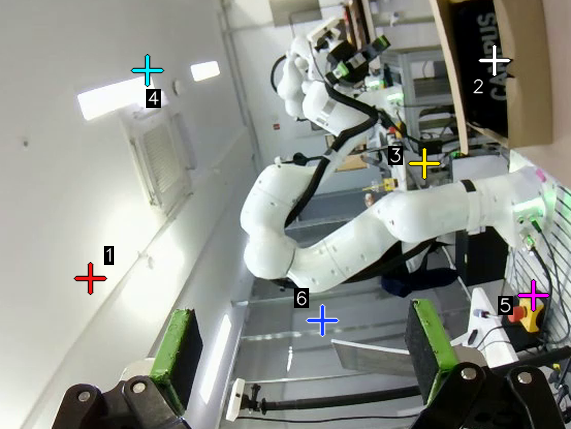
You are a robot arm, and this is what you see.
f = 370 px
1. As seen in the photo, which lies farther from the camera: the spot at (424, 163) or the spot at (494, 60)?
the spot at (424, 163)
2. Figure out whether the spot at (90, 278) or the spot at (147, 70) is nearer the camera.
the spot at (90, 278)
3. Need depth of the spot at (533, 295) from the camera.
approximately 2.6 ft
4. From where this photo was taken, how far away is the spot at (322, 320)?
approximately 12.3 ft
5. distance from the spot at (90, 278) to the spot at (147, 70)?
approximately 6.0 ft
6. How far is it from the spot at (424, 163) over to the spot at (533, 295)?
approximately 5.7 ft
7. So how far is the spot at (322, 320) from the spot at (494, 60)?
approximately 11.5 ft
